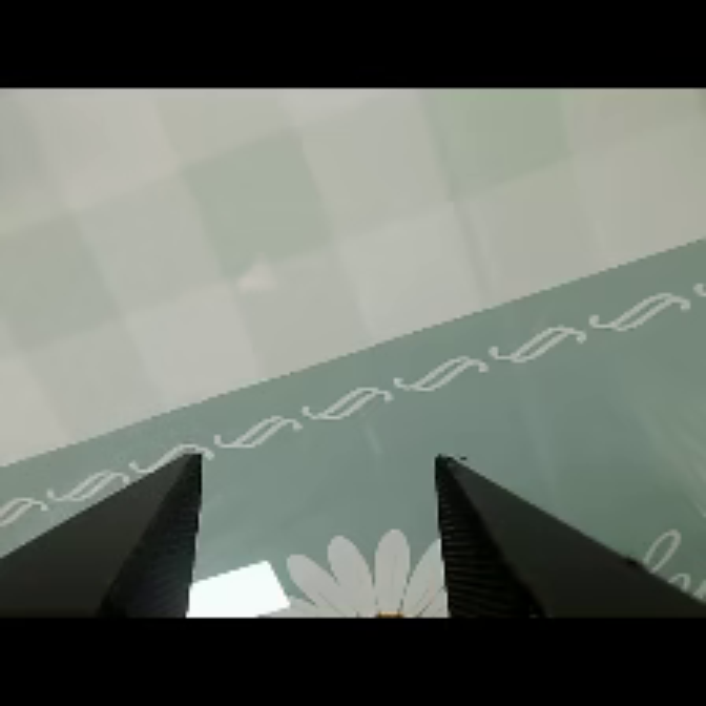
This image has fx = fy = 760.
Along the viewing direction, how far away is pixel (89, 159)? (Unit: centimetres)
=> Around 24.2 cm.
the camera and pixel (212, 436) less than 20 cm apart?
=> nope
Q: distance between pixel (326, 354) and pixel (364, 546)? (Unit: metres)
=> It comes to 0.082 m.
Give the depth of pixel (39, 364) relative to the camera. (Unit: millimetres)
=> It's roughly 270 mm from the lens.
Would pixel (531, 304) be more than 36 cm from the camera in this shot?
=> nope
